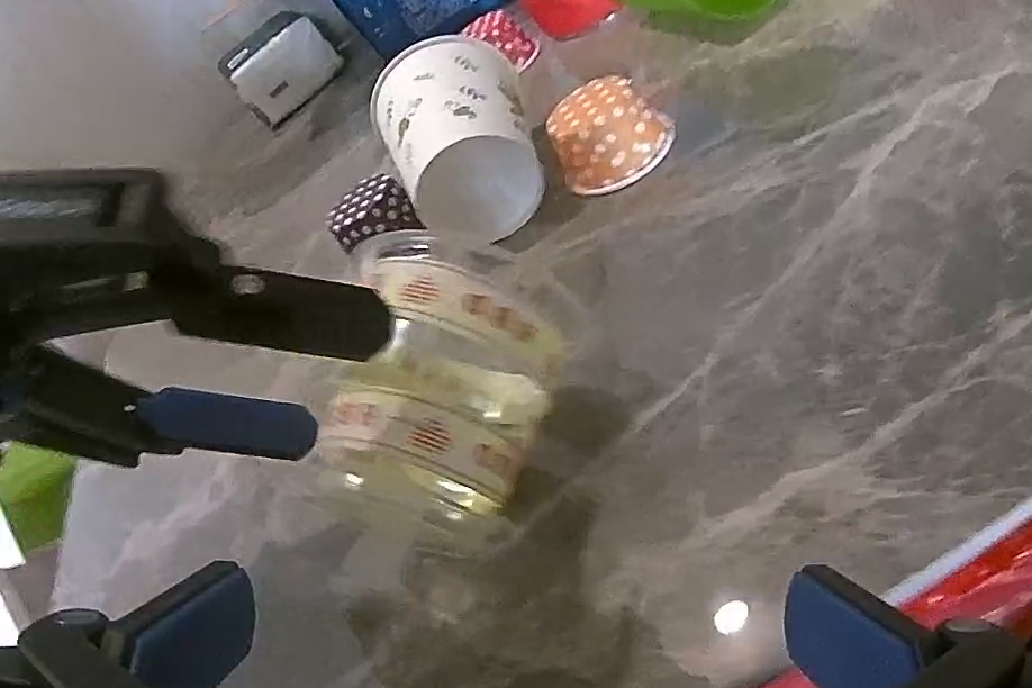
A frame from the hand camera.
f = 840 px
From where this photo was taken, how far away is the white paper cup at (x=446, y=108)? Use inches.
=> Depth: 12.7in.
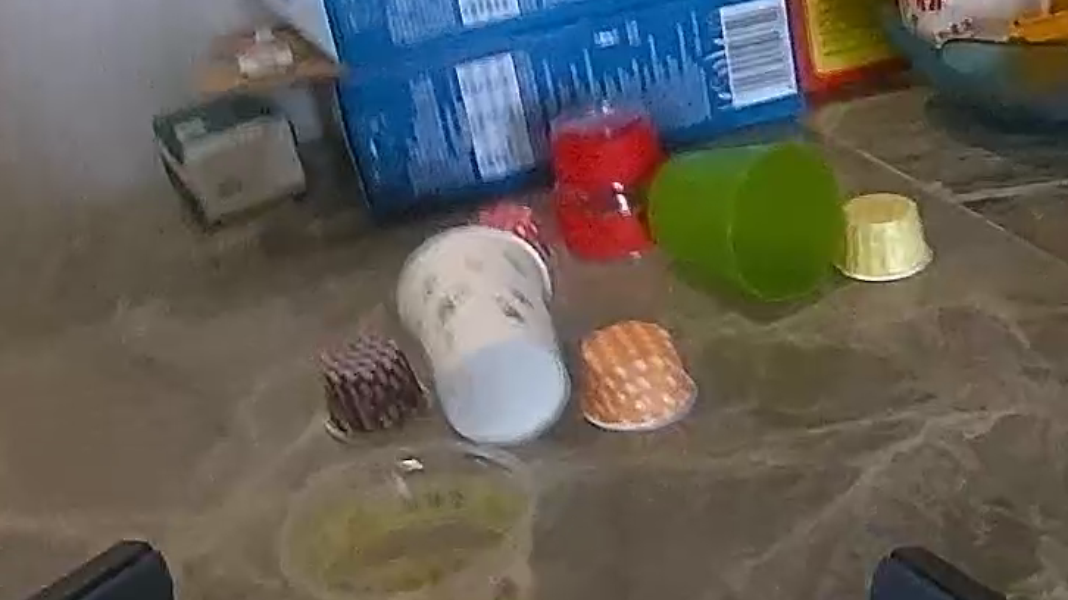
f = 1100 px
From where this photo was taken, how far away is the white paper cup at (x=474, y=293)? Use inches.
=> Depth: 18.1in.
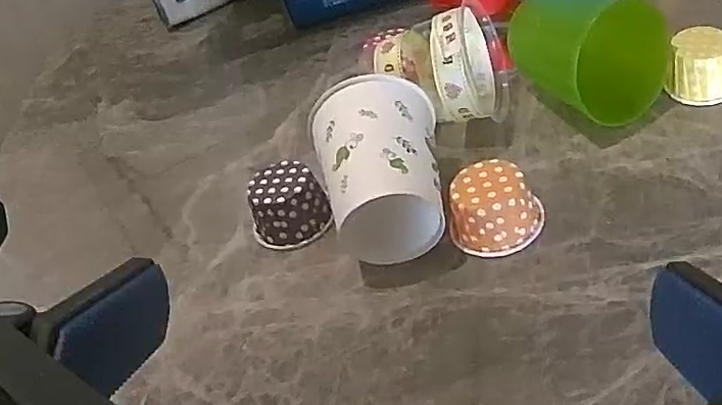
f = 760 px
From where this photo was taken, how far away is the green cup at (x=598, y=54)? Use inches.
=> Depth: 16.4in.
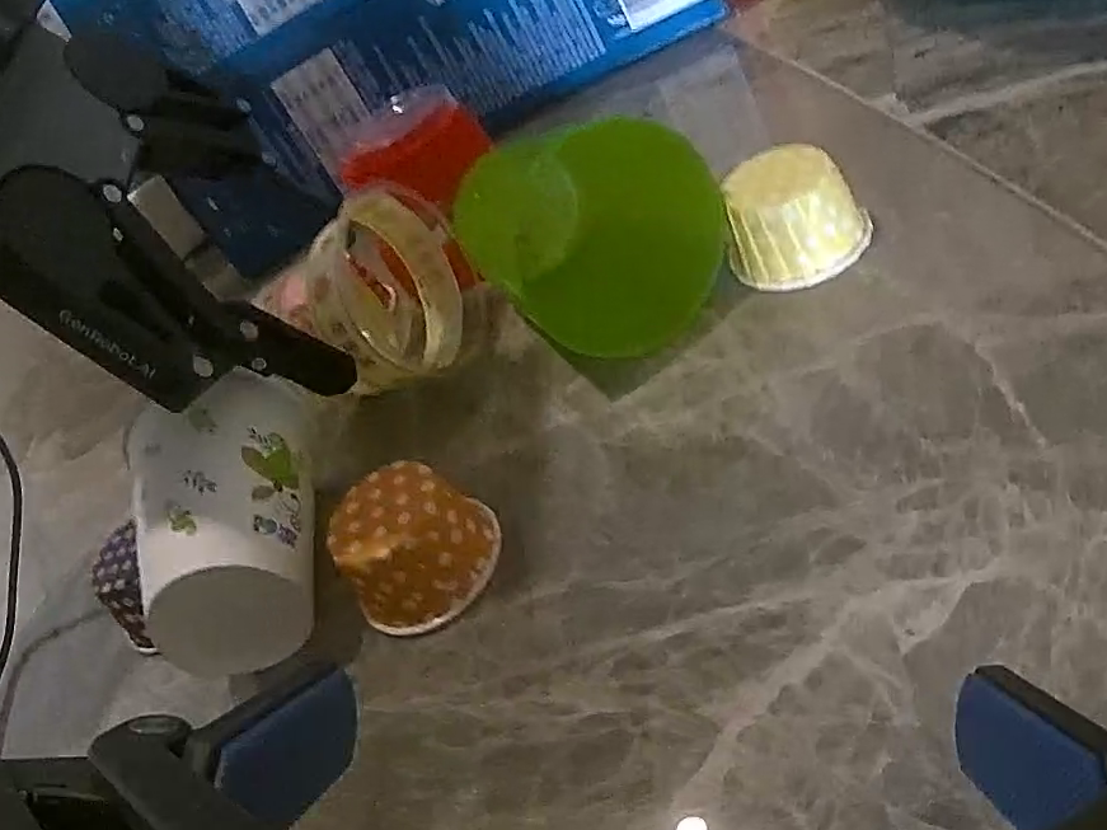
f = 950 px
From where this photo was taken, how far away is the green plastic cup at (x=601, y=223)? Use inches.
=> Depth: 11.1in.
